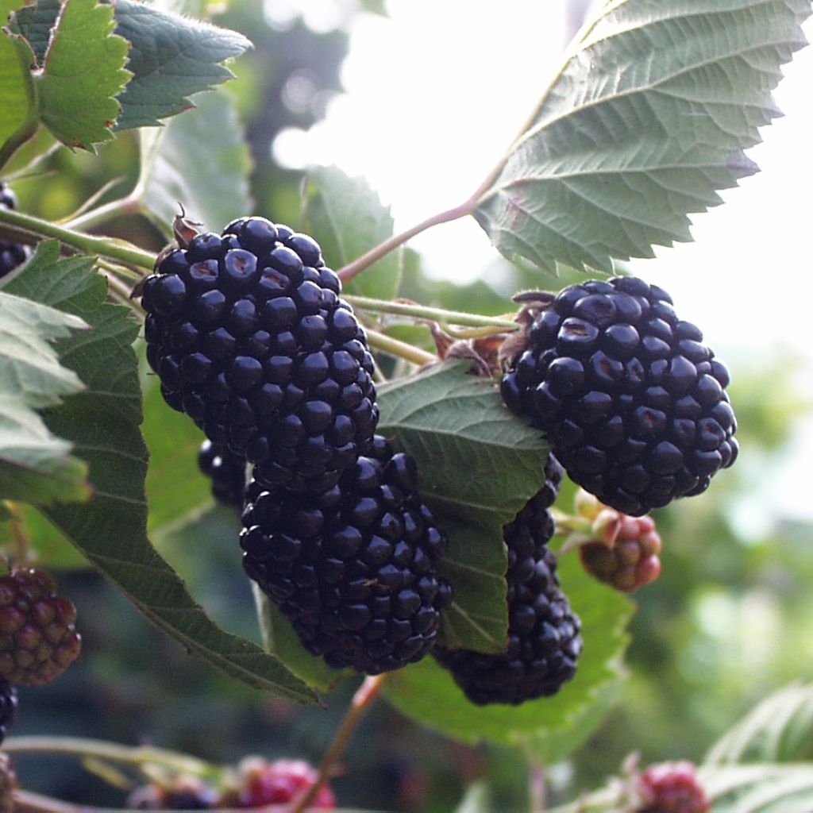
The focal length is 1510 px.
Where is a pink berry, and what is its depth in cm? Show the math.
Position in the image: (279, 783)
Edge pixels: (242, 779), (330, 789)
Apparent size = √((330 − 242)² + (789 − 779)²) = 89 px
Actual size ≈ 1.5 cm
Depth = focal length × actual size ÷ apparent size = 1510 × 1.5 ÷ 89 = 25.4 cm
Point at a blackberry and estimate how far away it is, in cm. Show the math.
Position in the image: (262, 351)
Edge pixels: (191, 239), (337, 478)
Apparent size = √((337 − 191)² + (478 − 239)²) = 280 px
Actual size ≈ 2.7 cm
Depth = focal length × actual size ÷ apparent size = 1510 × 2.7 ÷ 280 = 14.6 cm
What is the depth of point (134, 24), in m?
0.157
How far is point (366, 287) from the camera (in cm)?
19.4
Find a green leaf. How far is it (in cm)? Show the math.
Position in the image: (466, 487)
Edge pixels: (446, 365), (495, 650)
Apparent size = √((495 − 446)² + (650 − 365)²) = 289 px
Actual size ≈ 3.1 cm
Depth = focal length × actual size ÷ apparent size = 1510 × 3.1 ÷ 289 = 16.2 cm
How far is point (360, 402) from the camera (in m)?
0.147
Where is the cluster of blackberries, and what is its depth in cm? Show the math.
Position in the image: (298, 441)
Edge pixels: (207, 233), (399, 666)
Apparent size = √((399 − 207)² + (666 − 233)²) = 474 px
Actual size ≈ 4.7 cm
Depth = focal length × actual size ÷ apparent size = 1510 × 4.7 ÷ 474 = 15.0 cm
